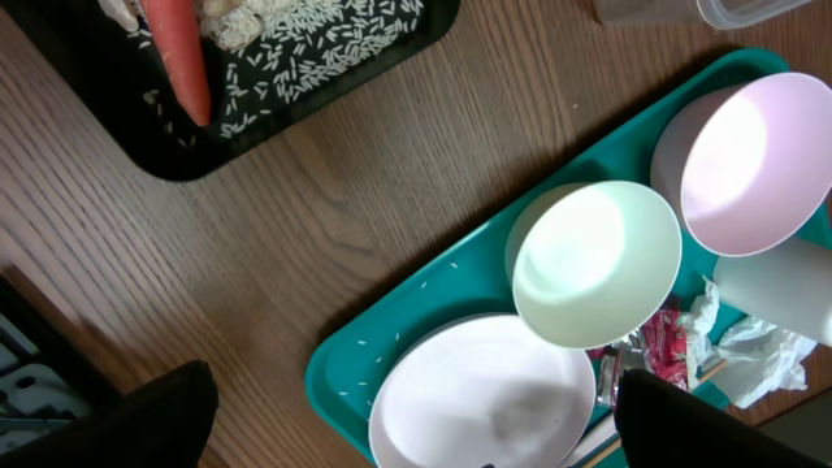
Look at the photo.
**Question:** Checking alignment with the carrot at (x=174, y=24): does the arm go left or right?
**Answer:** Going by the photo, left.

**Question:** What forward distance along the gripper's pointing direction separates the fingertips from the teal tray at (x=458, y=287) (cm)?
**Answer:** Approx. 19 centimetres.

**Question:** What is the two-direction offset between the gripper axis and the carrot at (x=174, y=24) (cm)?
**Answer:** In the tool frame, pointing the fingers straight at the carrot at (x=174, y=24) calls for a shift of 12 centimetres to the left and 7 centimetres up.

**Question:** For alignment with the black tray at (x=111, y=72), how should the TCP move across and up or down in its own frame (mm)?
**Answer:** It's 162 millimetres to the left and 52 millimetres up in the gripper's frame.

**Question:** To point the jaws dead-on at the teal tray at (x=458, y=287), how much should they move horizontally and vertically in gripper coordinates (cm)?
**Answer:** The in-plane displacement from the gripper axis to the teal tray at (x=458, y=287) amounts to 3 centimetres to the right and 10 centimetres down.

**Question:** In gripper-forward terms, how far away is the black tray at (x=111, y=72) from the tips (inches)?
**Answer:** About 7 inches.

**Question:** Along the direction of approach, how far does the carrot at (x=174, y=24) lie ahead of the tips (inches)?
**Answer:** 6 inches in the pointing direction.

